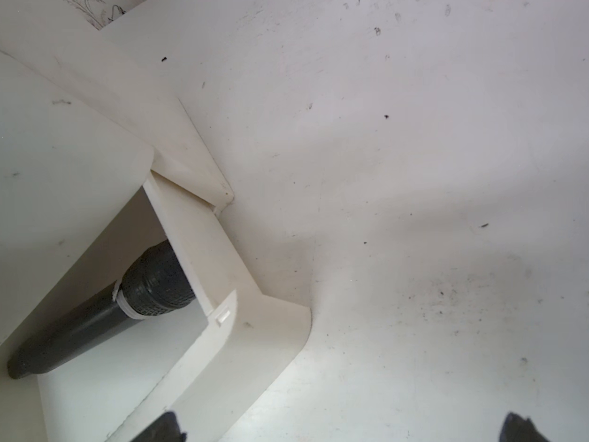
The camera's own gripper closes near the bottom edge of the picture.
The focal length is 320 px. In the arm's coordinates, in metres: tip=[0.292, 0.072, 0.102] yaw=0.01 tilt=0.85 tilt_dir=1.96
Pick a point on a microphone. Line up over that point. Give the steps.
Microphone: pixel (96, 322)
Spot straight below the gripper: (403, 398)
Offset right in the image: about -0.219 m
Offset up in the image: about 0.042 m
Image right, in the arm's axes = (cos(yaw), sin(yaw)) = (cos(0.01), sin(0.01)) = (1.000, 0.010)
Image up, in the arm's axes = (-sin(yaw), cos(yaw)) = (-0.010, 1.000)
Move = offset right * image right + offset up * image up = -0.219 * (1.000, 0.010) + 0.042 * (-0.010, 1.000) = (-0.219, 0.040) m
Goal = tip + move = (0.292, 0.072) + (-0.219, 0.040) = (0.073, 0.112) m
Distance to move = sqrt((-0.219)^2 + 0.040^2) = 0.223 m
Lined up before the move (within 0.02 m)? 0.223 >= 0.02, so no
